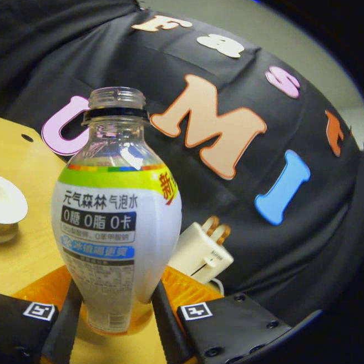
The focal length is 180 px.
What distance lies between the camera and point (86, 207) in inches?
2.26

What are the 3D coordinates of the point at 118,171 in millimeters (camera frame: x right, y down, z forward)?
(-24, -5, 65)

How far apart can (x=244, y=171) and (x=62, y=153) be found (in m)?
0.75

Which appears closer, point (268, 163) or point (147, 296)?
point (147, 296)

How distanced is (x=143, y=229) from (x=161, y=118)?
0.66 m

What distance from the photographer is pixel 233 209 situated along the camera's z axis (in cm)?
69.2

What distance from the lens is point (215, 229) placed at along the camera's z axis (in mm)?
522

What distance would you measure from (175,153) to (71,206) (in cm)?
63.8

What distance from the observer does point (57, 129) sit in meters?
0.62

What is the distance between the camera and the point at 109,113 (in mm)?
74

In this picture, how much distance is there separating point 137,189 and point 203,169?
0.63m

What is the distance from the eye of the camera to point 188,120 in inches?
25.73

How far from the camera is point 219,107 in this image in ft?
2.15

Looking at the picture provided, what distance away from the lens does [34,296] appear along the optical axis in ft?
0.17

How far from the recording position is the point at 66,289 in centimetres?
7.0

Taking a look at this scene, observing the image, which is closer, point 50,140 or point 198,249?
point 198,249

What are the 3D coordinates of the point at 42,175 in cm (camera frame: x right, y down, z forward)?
(-41.0, -2.6, 41.1)

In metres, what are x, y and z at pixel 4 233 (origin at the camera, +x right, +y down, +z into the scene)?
(-0.226, 0.082, 0.137)

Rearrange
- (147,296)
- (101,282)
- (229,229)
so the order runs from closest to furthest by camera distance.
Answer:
1. (101,282)
2. (147,296)
3. (229,229)

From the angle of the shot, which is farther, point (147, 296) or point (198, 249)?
point (198, 249)

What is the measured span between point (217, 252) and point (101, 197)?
0.40 metres

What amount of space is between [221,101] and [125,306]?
0.76m

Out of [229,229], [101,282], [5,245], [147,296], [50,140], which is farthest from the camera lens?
[50,140]
